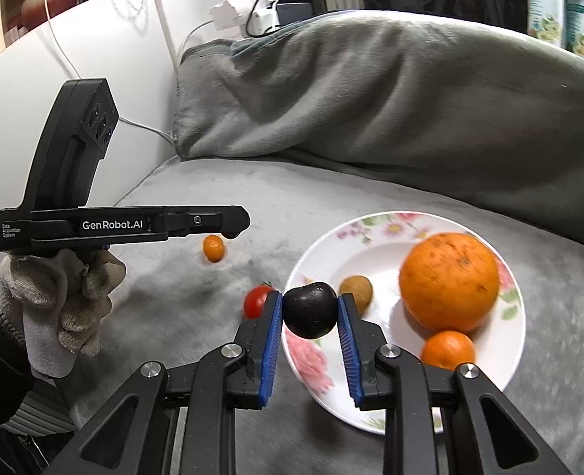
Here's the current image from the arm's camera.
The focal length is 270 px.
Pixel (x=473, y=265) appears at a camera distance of 13 centimeters.
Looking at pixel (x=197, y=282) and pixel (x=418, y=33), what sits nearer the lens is pixel (x=418, y=33).
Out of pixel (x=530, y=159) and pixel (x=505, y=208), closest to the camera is pixel (x=530, y=159).
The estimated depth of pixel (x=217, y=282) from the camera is 25 centimeters.
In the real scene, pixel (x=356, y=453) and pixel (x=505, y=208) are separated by 28 centimeters, point to point.
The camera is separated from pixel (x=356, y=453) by 12 centimeters.
